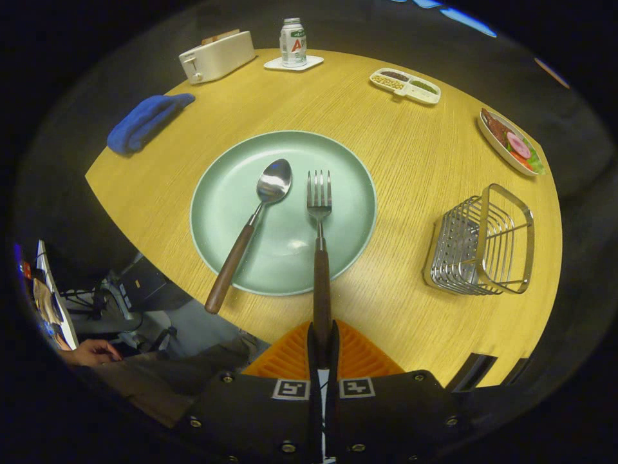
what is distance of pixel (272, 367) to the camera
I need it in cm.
~8.1 cm

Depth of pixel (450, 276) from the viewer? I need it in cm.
~16.7 cm

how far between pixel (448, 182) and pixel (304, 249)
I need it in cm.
~23.0 cm

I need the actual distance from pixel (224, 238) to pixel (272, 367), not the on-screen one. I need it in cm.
~18.1 cm

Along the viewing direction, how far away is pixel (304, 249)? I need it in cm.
~22.4 cm

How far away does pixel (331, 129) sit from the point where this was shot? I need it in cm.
~28.5 cm

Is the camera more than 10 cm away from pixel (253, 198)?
yes

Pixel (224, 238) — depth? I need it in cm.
~23.0 cm

